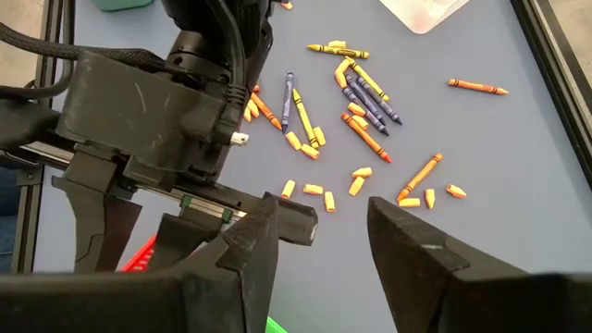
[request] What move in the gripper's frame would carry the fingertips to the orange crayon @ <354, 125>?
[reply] Right 7.0 cm, down 3.8 cm and forward 30.7 cm
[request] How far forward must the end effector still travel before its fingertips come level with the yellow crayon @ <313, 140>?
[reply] 29.0 cm
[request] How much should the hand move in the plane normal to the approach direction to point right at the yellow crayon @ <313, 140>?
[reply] Right 1.3 cm and down 5.4 cm
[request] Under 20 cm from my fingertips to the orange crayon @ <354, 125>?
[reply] No
